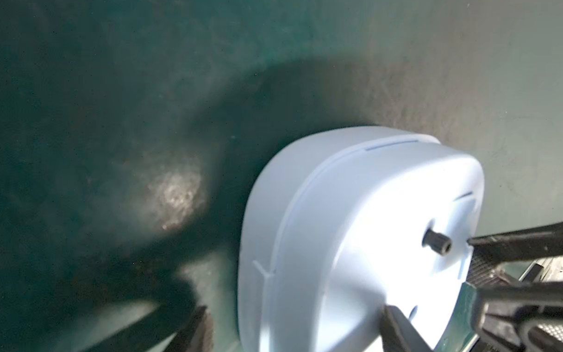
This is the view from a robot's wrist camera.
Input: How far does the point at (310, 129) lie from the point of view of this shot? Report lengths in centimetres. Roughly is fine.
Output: 10 centimetres
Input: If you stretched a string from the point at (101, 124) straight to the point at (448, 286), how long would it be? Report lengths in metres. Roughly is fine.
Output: 0.13 metres
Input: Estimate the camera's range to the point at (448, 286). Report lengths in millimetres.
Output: 119 millimetres
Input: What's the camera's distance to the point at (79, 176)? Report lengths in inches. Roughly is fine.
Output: 3 inches
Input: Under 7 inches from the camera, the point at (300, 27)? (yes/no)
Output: yes
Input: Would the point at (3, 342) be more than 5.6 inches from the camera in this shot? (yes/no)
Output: no
